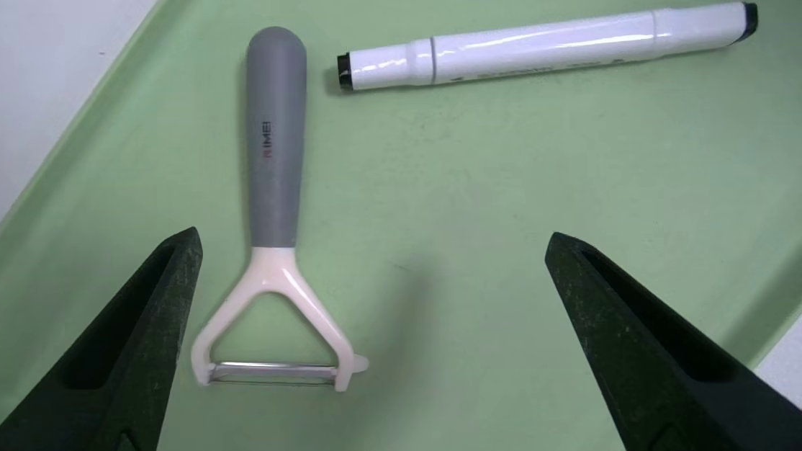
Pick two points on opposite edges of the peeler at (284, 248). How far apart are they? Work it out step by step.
Physical span ≈ 13.9 cm
Edges: (278, 382), (295, 34)
Apparent span = sqrt((295 - 278)^2 + (382 - 34)^2) = 348 px
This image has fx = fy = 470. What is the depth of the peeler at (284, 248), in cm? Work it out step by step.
Depth = focal length * physical span / apparent span = 470 * 13.9 / 348 = 18.8 cm
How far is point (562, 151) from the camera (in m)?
0.184
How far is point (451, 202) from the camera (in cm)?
18.8
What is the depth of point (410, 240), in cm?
19.0
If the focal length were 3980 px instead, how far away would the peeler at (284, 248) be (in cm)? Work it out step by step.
Depth = focal length * physical span / apparent span = 3980 * 13.9 / 348 = 159.0 cm
